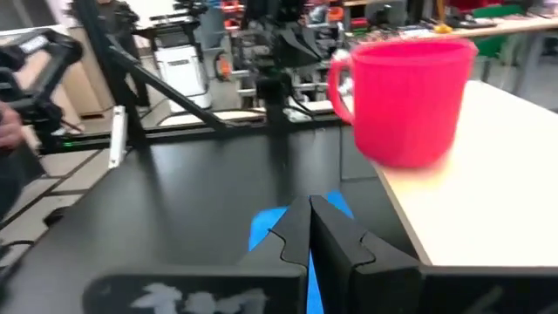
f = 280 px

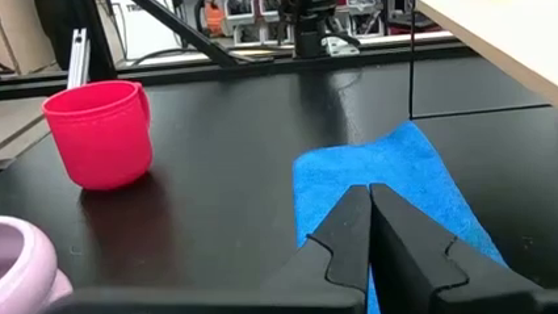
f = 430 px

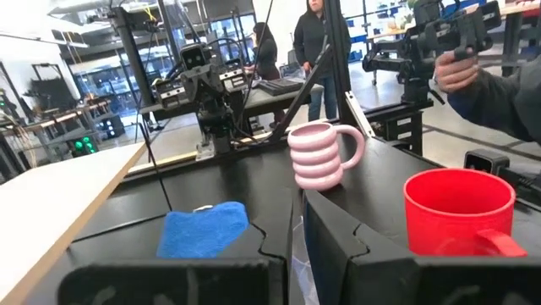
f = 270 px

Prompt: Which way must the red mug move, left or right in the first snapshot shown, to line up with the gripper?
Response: Left.

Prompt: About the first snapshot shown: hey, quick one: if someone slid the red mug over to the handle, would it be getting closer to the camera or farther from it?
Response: Farther.

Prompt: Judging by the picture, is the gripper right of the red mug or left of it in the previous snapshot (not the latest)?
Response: Right.

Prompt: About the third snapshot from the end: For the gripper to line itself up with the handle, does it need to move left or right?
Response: Right.

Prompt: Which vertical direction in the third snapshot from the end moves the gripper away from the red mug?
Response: Down.

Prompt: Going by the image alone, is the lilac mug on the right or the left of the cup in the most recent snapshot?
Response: Left.

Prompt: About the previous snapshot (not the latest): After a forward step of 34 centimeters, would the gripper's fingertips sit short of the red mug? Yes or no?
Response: No.

